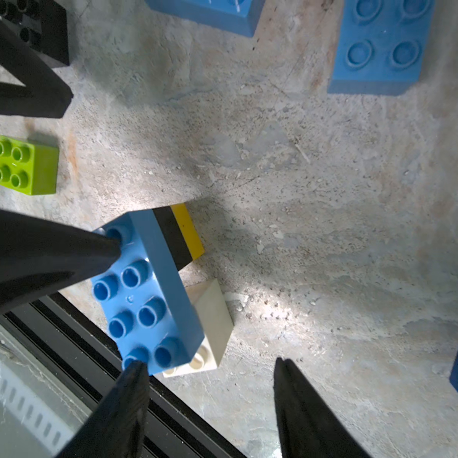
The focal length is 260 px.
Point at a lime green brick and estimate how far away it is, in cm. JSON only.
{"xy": [26, 165], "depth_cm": 16.3}
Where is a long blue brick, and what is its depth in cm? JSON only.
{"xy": [150, 292], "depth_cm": 10.7}
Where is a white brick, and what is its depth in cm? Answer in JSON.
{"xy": [211, 313], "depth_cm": 13.9}
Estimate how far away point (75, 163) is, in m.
0.172
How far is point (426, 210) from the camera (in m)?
0.122
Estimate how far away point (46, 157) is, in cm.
16.8
